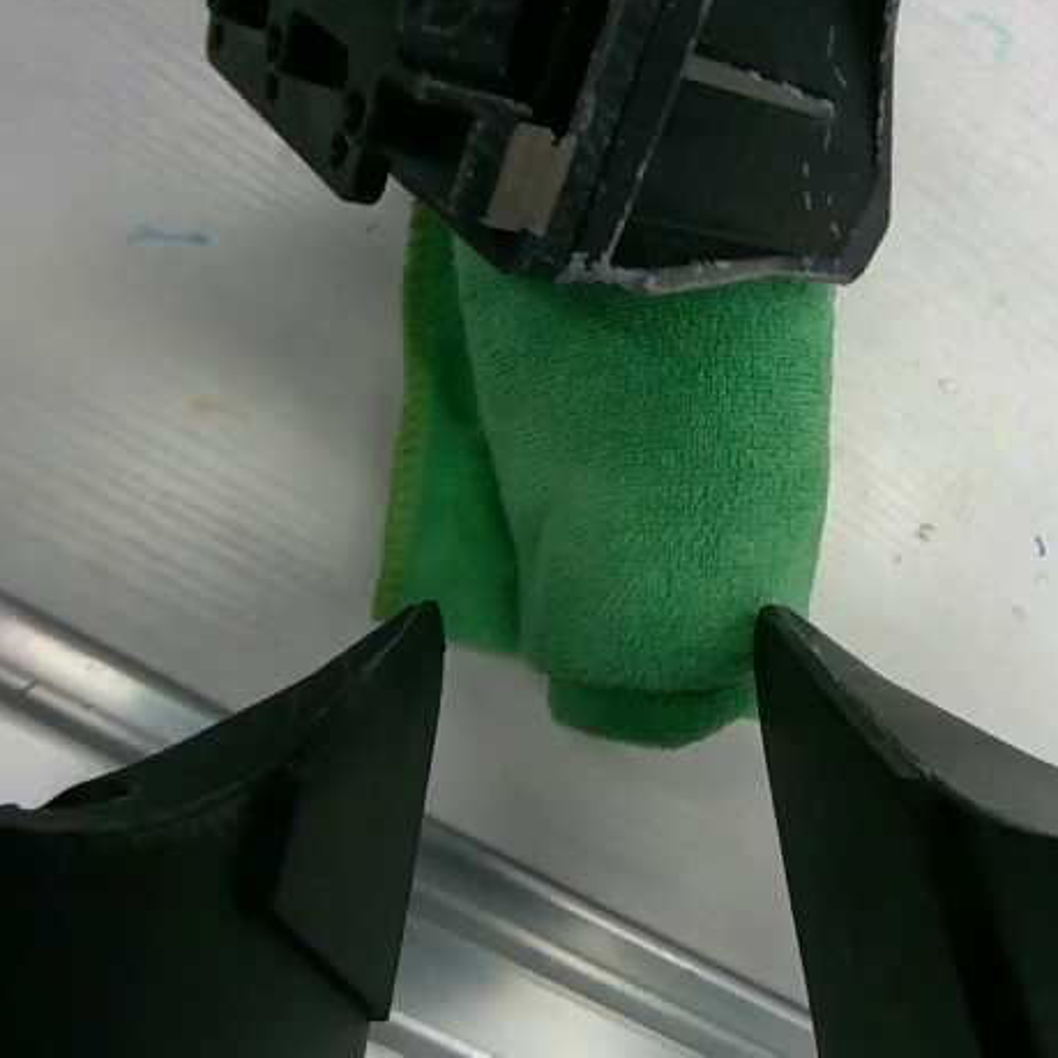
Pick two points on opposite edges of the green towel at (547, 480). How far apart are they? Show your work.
Real size: about 8.5 cm
Edges: (397, 452), (818, 532)
Size in the image = sqrt((818 - 397)^2 + (532 - 452)^2) = 429 px
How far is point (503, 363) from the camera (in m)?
0.160
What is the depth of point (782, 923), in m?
0.219
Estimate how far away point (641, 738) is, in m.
0.159
